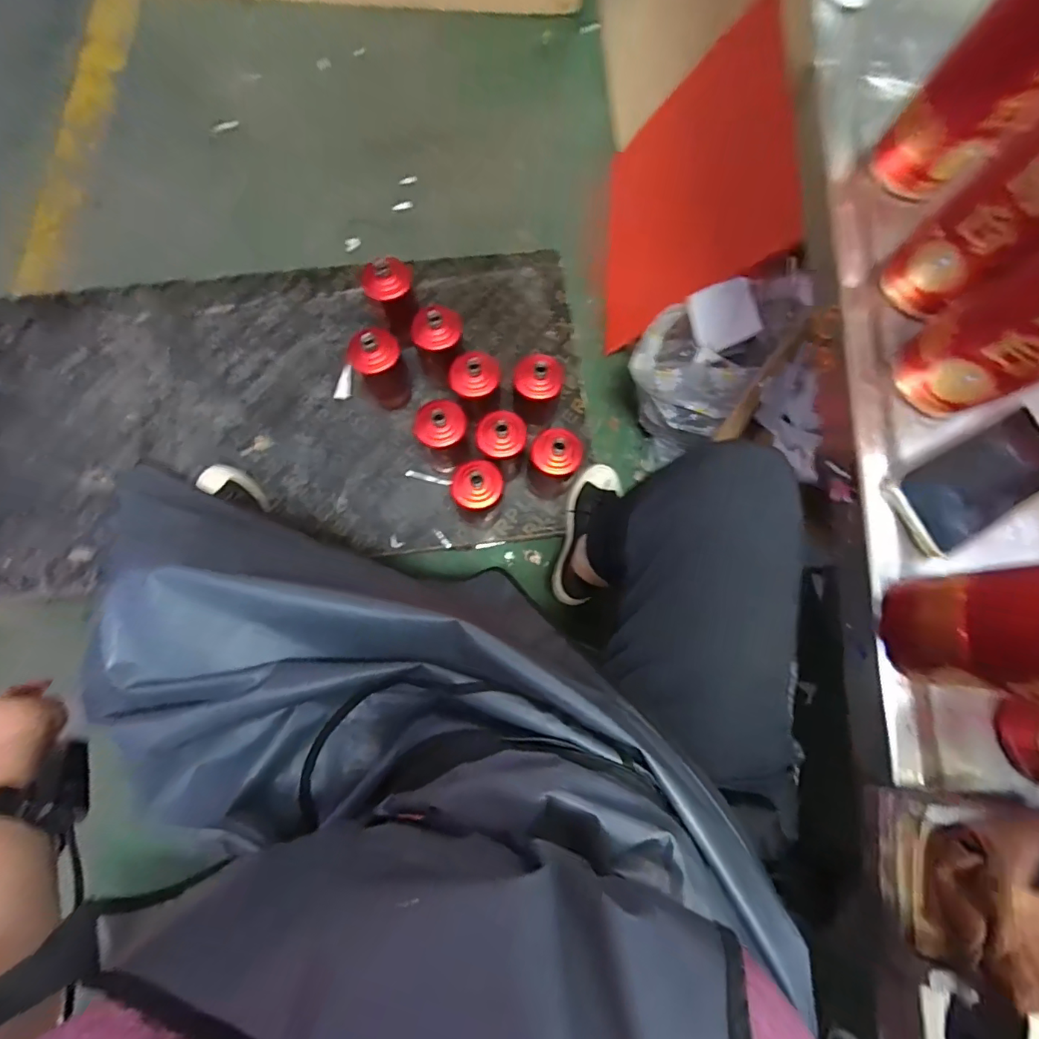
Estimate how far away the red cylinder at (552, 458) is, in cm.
84.2
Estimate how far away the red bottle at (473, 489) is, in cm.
85.2
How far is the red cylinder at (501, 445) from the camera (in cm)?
85.1
